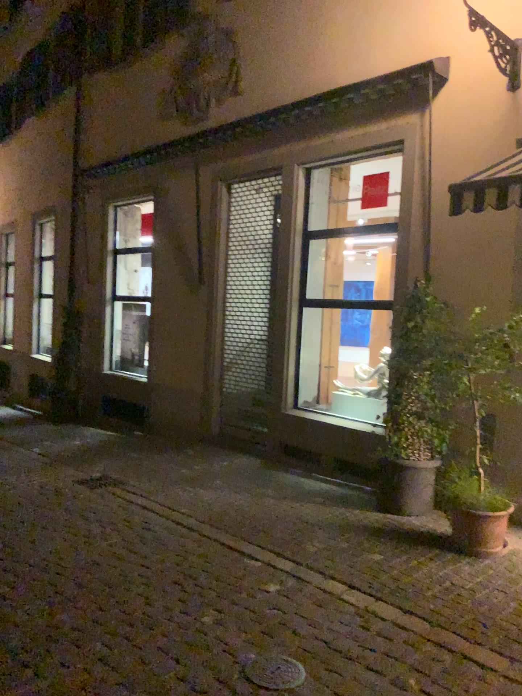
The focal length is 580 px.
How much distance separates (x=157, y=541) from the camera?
14.8 feet

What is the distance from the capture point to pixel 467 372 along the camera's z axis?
14.6 ft

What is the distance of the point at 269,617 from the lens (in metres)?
3.41

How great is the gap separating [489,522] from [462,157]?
2.66m

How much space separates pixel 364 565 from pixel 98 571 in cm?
186

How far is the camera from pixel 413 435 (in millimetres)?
4375

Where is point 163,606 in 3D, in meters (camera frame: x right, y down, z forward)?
(-0.58, 1.60, 3.49)

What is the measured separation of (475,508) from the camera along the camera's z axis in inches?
165

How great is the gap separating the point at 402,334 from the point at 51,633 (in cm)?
320

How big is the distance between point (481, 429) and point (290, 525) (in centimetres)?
172

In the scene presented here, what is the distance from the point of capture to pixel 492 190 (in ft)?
12.9

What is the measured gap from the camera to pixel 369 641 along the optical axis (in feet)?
10.5

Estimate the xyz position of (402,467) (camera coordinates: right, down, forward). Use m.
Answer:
(1.14, 1.02, 4.67)

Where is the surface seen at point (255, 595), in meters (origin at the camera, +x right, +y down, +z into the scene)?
(-0.03, 1.62, 3.69)

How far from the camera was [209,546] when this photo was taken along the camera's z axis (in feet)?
14.6

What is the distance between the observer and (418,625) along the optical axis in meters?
3.38
